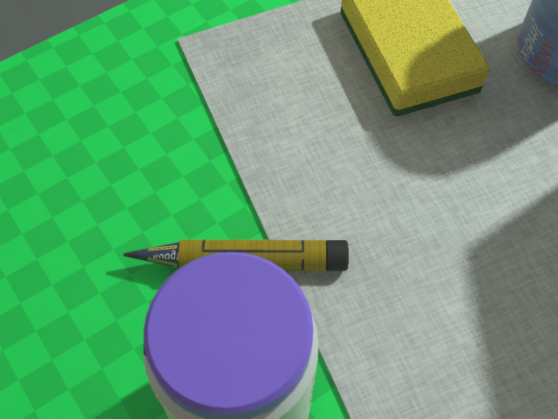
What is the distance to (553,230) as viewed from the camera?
431mm

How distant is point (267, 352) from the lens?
281mm

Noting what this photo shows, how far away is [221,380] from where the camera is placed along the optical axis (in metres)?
0.275

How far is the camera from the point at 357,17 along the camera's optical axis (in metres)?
0.479

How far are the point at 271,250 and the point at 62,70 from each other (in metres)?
0.197

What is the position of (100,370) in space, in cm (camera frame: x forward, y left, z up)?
(39.3, 9.3, -8.4)

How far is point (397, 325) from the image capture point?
0.403 meters

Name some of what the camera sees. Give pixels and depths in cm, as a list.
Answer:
- jar [231,341]: 28.2 cm

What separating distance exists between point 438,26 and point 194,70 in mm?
157

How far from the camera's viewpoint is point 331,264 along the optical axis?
0.406m

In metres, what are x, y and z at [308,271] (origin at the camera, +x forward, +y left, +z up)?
(0.418, -0.016, -0.035)

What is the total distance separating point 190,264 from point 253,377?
5.3 cm

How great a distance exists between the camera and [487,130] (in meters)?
0.464

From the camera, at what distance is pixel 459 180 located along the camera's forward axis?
1.466 ft

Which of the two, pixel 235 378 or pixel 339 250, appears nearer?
pixel 235 378

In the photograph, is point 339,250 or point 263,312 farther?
point 339,250

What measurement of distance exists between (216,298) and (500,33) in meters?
0.312
